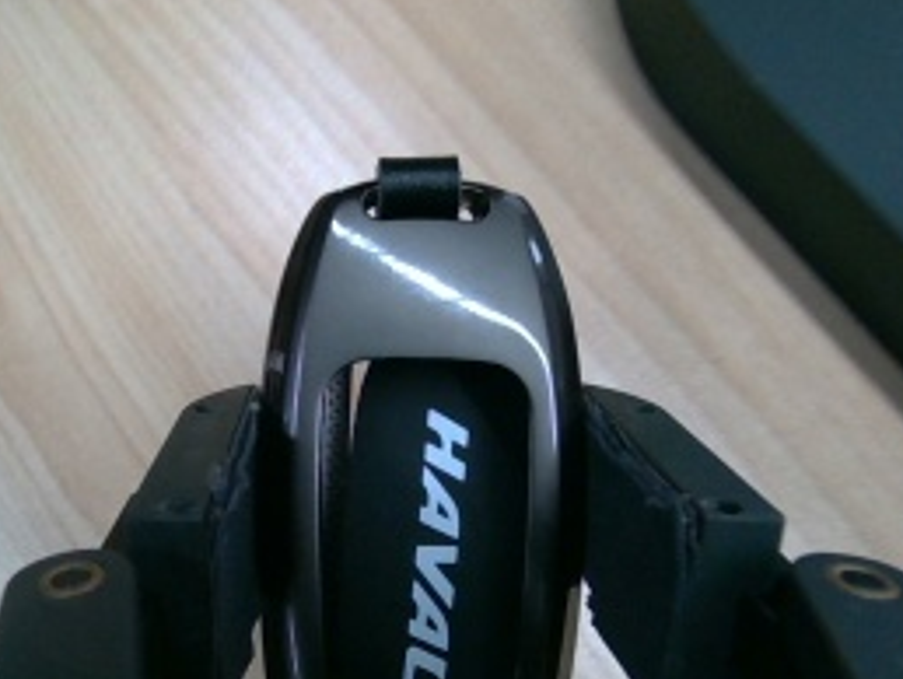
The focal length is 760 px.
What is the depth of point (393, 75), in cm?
20.0
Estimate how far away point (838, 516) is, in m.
0.172
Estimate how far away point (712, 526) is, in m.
0.066
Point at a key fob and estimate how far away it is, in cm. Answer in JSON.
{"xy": [421, 474], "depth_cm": 8.3}
